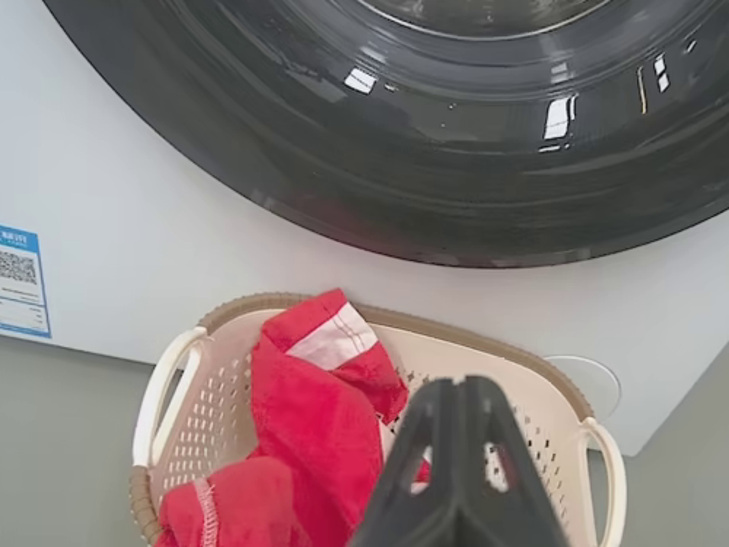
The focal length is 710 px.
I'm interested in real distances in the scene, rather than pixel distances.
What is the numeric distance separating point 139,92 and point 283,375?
0.664 ft

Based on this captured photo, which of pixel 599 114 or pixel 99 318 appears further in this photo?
pixel 99 318

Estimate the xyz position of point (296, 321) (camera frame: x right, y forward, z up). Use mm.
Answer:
(-47, 528, -36)

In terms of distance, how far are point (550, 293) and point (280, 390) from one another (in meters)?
0.21

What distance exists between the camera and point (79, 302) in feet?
1.93

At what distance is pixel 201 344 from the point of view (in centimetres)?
50.3

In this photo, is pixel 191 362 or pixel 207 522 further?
pixel 191 362

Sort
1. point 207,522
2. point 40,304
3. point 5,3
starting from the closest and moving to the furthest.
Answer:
point 207,522, point 5,3, point 40,304

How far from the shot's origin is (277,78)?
42.2 centimetres

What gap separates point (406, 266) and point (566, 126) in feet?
0.53

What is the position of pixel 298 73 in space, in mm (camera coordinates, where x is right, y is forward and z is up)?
(-35, 423, 114)

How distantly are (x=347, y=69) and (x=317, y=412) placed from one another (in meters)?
0.22

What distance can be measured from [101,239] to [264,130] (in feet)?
0.61

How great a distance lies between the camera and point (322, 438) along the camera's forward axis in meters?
0.48

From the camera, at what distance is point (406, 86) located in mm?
442

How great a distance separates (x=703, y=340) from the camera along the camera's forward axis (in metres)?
0.54

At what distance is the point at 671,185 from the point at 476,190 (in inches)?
4.60

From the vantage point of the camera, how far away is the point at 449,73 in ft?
1.46

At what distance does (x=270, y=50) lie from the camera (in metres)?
0.42

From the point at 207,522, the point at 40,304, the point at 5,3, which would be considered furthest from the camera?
the point at 40,304

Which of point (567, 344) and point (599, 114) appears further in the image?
point (567, 344)

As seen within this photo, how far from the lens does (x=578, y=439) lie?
0.51 meters

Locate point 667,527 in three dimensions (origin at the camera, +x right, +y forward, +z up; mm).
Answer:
(289, 625, -243)
